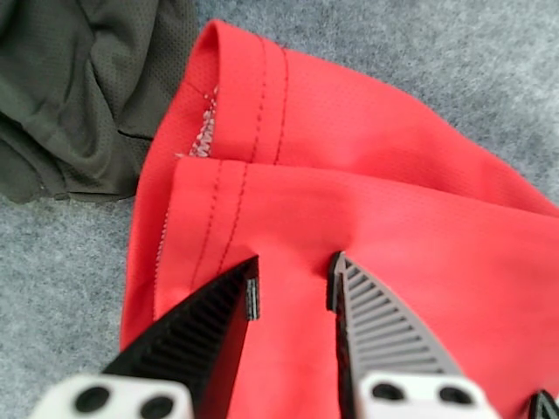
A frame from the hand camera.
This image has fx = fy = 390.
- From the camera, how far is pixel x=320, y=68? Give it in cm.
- Roughly 11.7 cm.
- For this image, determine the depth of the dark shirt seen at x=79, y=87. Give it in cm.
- The depth is 13.8 cm.
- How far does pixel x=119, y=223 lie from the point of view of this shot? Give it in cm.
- About 17.1 cm from the camera.
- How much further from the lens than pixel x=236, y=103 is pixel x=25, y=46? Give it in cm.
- About 2.4 cm.
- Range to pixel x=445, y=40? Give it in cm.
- Roughly 14.7 cm.
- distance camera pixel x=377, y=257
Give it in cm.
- The depth is 12.9 cm.
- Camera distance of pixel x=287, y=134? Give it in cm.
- It's 11.7 cm away.
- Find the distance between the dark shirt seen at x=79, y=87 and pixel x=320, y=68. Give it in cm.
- About 8.5 cm.
